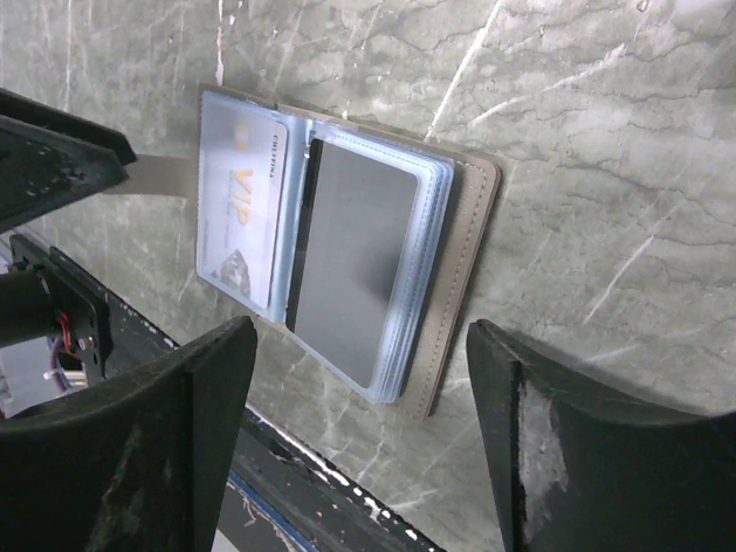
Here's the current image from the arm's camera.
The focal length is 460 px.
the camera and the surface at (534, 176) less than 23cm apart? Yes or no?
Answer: yes
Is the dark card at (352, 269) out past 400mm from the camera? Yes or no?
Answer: no
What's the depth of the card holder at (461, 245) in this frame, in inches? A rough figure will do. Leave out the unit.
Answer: 6
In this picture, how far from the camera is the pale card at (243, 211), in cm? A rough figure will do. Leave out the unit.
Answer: 21
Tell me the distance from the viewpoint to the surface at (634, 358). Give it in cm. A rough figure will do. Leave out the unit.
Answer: 13
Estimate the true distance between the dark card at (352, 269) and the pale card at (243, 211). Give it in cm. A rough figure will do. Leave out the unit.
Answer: 7
